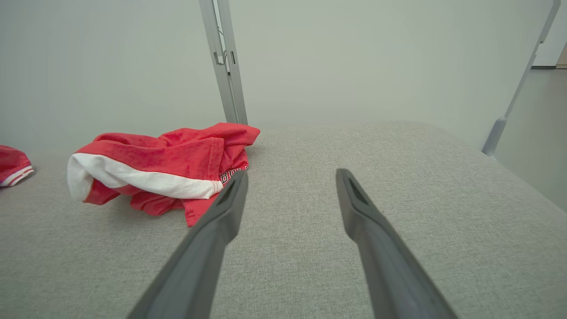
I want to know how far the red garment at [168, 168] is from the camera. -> 26.4 cm
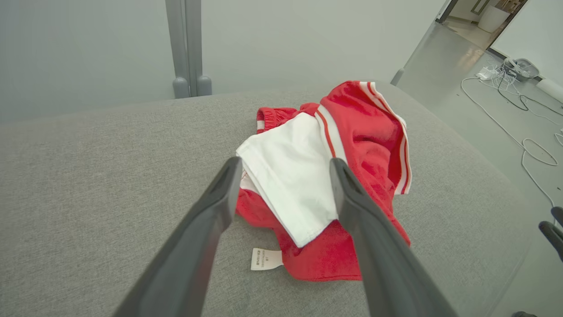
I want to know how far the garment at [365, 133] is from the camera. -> 21.1 cm
